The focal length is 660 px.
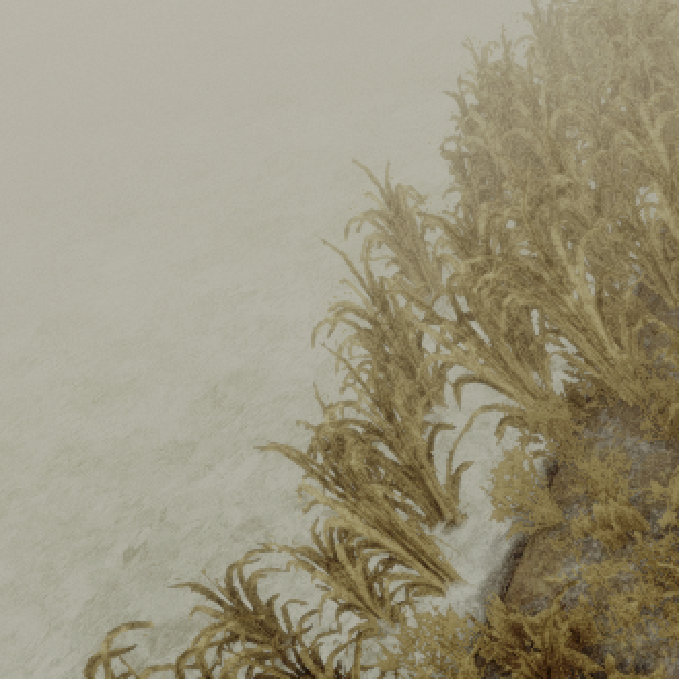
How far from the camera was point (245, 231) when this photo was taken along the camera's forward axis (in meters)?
12.3

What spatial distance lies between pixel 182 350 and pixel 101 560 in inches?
137

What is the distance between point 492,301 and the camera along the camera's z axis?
4.87 meters

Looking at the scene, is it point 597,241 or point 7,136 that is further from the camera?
point 7,136

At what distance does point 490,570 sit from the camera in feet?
14.4

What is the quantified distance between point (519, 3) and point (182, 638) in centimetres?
1633

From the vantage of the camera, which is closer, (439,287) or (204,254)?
(439,287)

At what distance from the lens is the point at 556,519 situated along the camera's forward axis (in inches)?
163

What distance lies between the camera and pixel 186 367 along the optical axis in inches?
367

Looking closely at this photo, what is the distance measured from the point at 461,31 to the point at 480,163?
10.9 meters

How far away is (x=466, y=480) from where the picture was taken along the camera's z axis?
5358 millimetres

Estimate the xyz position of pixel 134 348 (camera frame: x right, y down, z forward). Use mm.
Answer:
(-2963, 166, 10536)

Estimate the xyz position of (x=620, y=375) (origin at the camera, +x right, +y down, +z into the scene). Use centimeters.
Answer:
(202, 26, 445)

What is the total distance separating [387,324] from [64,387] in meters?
6.85

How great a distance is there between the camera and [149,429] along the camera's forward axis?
8485 mm

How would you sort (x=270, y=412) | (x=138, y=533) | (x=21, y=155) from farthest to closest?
(x=21, y=155)
(x=270, y=412)
(x=138, y=533)

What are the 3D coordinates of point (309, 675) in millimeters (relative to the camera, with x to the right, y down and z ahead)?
(-146, 1889, 3688)

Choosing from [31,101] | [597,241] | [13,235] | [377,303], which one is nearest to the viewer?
[377,303]

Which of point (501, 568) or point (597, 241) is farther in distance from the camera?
point (597, 241)

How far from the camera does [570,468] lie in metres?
4.10
